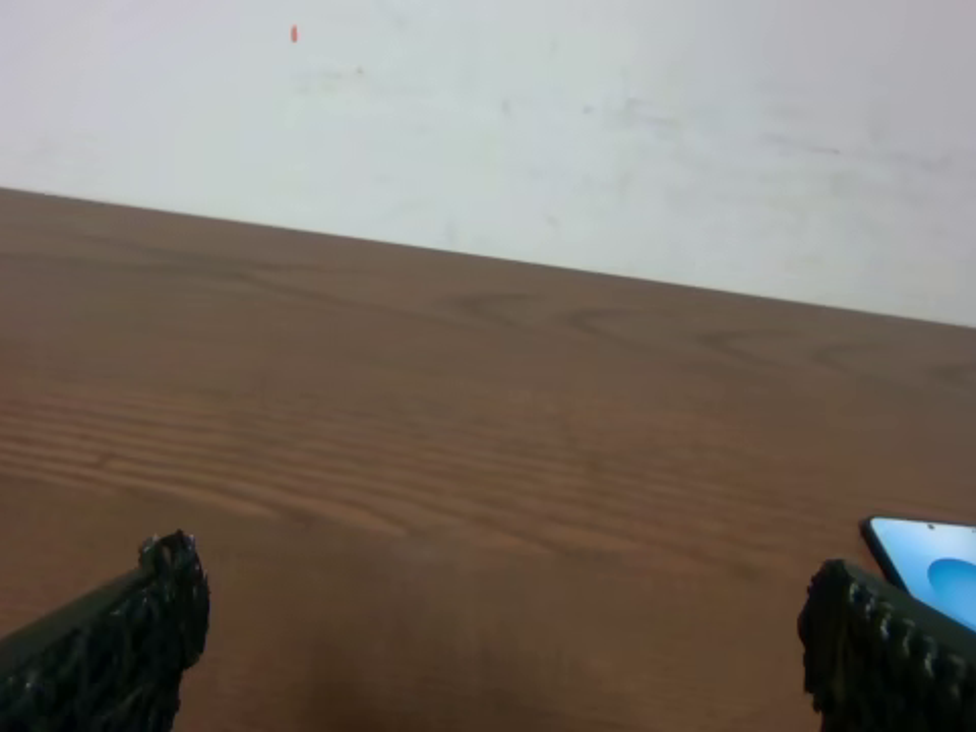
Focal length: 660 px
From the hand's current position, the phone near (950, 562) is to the right.
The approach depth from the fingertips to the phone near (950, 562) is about 189 mm.
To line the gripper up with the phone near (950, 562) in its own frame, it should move 230 mm to the right and 167 mm down.
